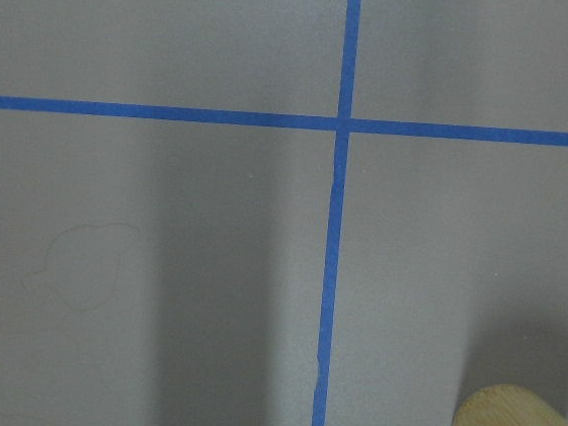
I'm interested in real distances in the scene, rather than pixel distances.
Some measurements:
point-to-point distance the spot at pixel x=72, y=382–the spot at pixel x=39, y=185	16.2 cm
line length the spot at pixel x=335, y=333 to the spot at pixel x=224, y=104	19.6 cm
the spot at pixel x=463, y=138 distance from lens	34.5 cm
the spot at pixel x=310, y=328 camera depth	36.2 cm
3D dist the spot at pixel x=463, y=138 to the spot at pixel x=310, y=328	18.5 cm
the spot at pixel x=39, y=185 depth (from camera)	38.1 cm
